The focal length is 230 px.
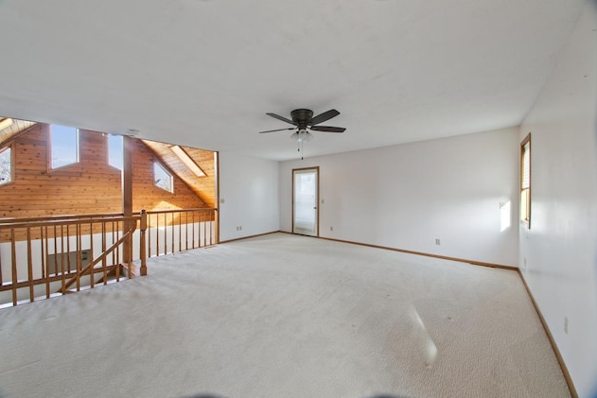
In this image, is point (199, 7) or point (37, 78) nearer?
point (199, 7)

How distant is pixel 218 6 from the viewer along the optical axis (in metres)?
1.25

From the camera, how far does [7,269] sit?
4.72 metres

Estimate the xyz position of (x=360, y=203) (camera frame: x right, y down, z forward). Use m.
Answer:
(1.46, 0.11, 5.30)

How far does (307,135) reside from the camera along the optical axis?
2830mm

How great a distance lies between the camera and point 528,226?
9.04 feet

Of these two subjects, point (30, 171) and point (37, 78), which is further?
point (30, 171)

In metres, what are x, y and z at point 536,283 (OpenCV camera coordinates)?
(2.54, 0.90, 2.42)

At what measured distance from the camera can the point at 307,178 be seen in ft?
20.9

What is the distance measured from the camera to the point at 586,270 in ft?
4.31

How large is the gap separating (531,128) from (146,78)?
428cm

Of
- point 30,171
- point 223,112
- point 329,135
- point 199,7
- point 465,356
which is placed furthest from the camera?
point 30,171

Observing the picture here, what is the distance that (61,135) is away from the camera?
17.8ft

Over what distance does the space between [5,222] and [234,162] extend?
382 cm

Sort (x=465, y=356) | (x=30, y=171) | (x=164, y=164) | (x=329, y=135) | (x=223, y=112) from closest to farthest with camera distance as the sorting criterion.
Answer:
1. (x=465, y=356)
2. (x=223, y=112)
3. (x=329, y=135)
4. (x=30, y=171)
5. (x=164, y=164)

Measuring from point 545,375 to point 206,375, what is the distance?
2.30m

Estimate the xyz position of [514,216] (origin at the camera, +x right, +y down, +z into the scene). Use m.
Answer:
(3.38, 0.28, 3.56)

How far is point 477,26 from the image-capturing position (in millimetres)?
1426

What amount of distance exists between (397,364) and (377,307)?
0.83 m

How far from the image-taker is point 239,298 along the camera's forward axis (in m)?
2.63

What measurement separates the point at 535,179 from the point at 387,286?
203 centimetres

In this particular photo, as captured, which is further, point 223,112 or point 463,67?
point 223,112

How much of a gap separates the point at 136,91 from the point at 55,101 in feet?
3.51
